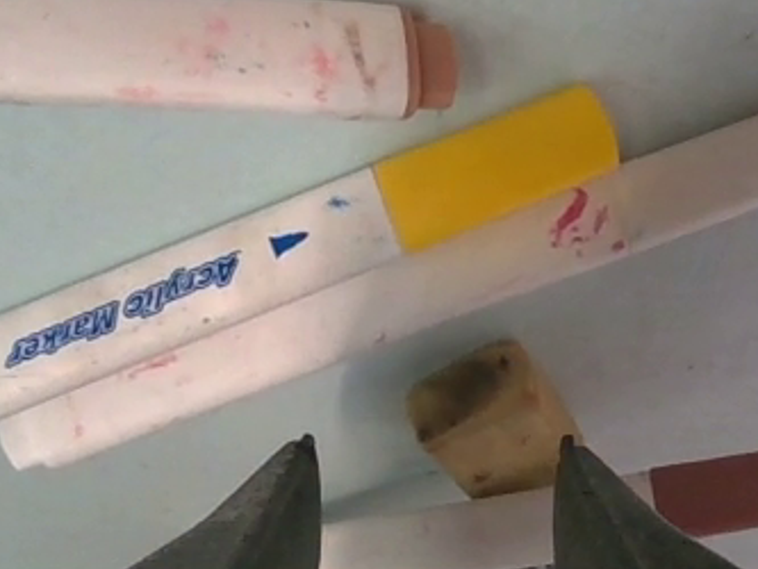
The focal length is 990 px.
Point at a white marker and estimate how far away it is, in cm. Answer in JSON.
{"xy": [740, 167], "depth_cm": 14.0}
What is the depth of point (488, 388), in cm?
15.9
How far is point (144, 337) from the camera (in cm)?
12.8
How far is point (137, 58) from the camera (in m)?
0.10
